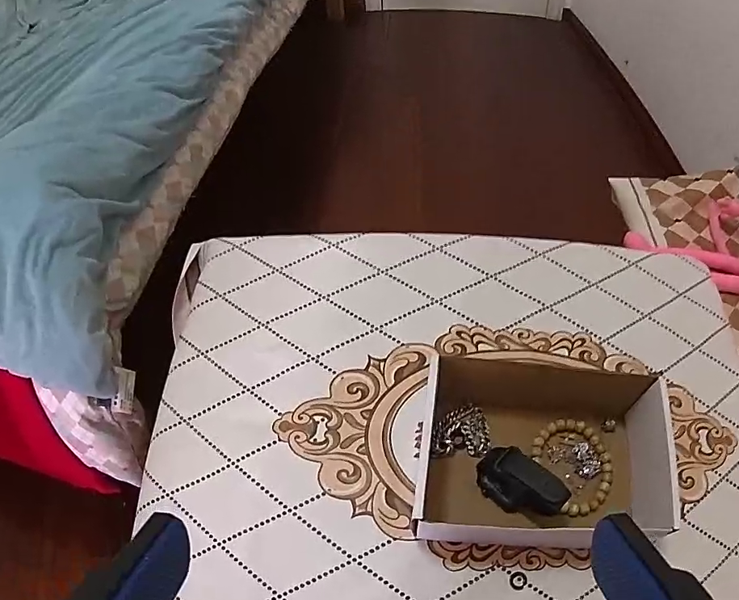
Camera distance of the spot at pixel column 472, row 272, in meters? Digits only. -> 0.484
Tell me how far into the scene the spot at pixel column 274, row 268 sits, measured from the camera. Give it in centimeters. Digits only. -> 50.4
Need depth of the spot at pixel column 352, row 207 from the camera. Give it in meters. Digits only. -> 1.219
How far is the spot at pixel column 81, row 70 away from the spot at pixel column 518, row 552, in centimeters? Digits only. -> 85.4
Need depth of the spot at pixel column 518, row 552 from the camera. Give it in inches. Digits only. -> 12.6
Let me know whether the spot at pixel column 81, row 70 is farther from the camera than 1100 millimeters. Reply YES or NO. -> NO.
